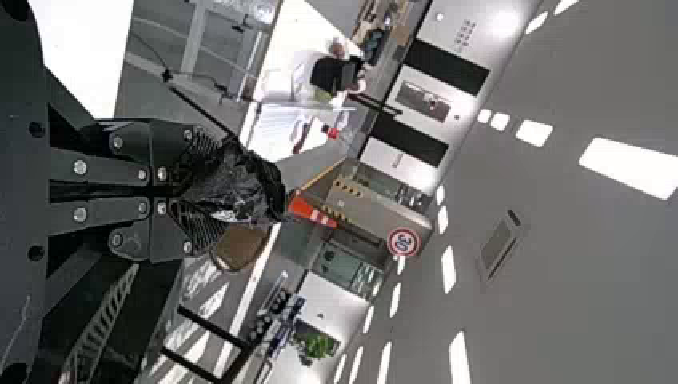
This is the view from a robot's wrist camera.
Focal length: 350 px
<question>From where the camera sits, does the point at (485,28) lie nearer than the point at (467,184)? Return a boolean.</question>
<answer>False</answer>
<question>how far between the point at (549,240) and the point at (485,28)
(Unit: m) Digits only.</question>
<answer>6.81</answer>
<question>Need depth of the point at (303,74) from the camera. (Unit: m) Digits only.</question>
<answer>1.33</answer>
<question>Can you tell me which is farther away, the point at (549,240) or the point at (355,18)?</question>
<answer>point at (355,18)</answer>
